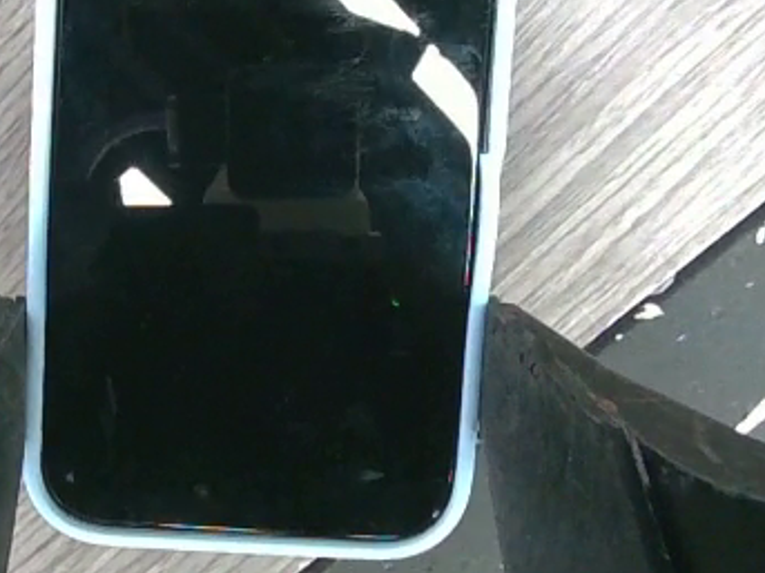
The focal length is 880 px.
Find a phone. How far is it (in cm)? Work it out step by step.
Pixel: (264, 81)
Opposite edges: (33, 101), (507, 122)
Span in the image = √((507 − 33)² + (122 − 101)²) = 474 px
Physical span ≈ 7.5 cm
Distance = focal length × physical span ÷ span in the image = 880 × 7.5 ÷ 474 = 13.9 cm
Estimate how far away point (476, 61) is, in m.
0.137
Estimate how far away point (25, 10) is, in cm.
16.2
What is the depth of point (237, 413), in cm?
14.3
